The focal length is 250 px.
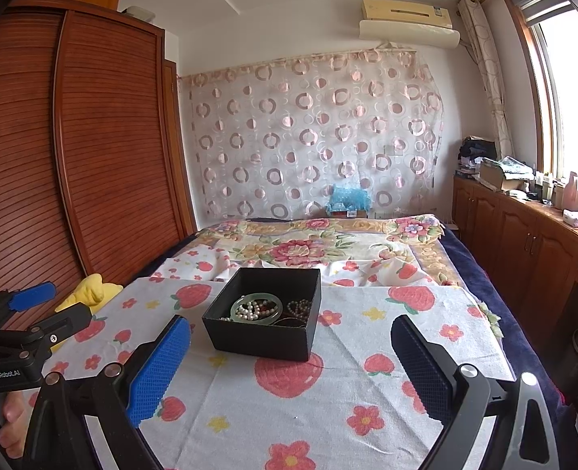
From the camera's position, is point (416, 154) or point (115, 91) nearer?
point (115, 91)

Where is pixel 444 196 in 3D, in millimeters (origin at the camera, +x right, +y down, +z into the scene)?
(1386, -365, 1891)

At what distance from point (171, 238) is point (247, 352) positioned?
4.067 ft

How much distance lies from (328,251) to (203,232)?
0.748m

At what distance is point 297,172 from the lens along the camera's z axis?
211.9cm

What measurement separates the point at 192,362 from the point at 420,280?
2.226ft

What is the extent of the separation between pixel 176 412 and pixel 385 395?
0.737ft

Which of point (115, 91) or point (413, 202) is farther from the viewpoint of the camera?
point (413, 202)

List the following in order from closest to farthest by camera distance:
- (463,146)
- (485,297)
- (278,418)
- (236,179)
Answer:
(278,418) → (485,297) → (463,146) → (236,179)

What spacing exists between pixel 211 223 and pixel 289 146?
1084mm

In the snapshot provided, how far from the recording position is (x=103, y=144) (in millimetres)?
811

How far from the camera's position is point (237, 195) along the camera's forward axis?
7.530 ft

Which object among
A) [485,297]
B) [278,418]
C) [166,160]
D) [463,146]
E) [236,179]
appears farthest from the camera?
[236,179]

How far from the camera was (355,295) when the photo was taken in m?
0.376

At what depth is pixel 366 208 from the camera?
6.531ft

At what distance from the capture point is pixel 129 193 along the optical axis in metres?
1.005

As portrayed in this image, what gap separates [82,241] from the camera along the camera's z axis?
72.7 cm

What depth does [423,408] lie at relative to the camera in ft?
0.575

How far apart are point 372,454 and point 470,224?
2.004m

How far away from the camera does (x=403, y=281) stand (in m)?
0.748

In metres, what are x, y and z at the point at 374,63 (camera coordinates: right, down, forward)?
(0.706, -1.453, 1.630)

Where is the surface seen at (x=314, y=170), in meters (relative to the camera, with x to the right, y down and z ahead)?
(0.221, -0.555, 2.095)

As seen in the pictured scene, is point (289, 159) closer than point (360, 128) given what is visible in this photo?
No
